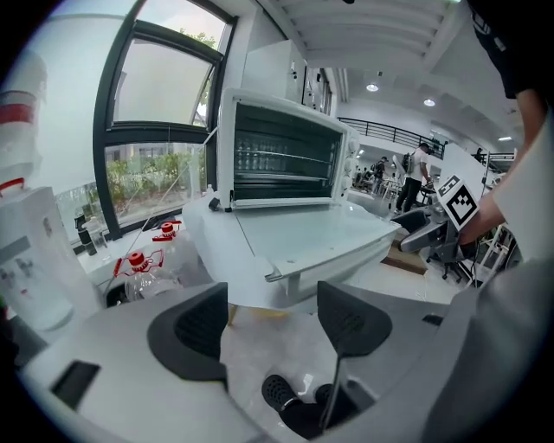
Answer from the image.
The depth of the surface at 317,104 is 1217 mm.
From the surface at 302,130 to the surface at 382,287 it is 1529 mm.
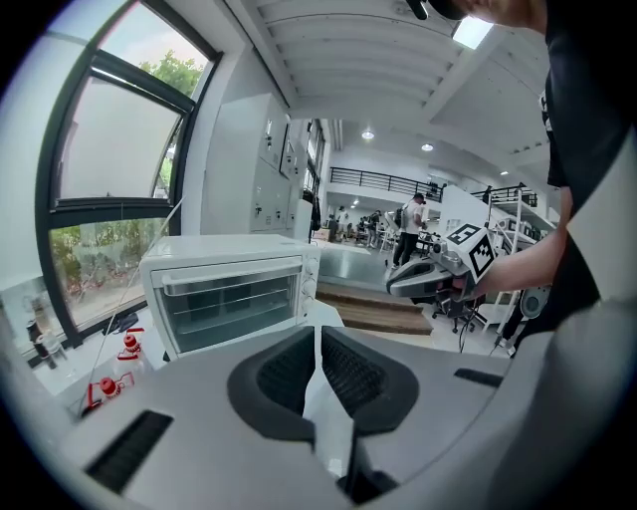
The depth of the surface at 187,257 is 228 mm.
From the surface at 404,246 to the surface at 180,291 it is 3420 mm.
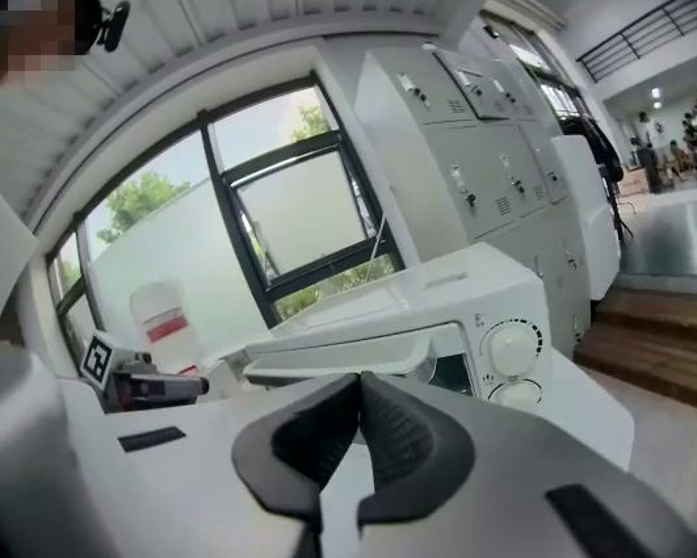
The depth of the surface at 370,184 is 1297 mm.
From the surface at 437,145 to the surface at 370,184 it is 735 mm.
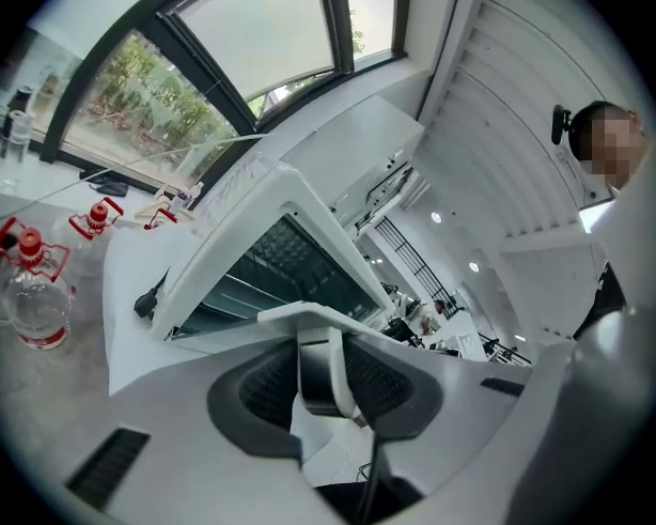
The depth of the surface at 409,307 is 2872 mm.
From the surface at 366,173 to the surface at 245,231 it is 860 mm.
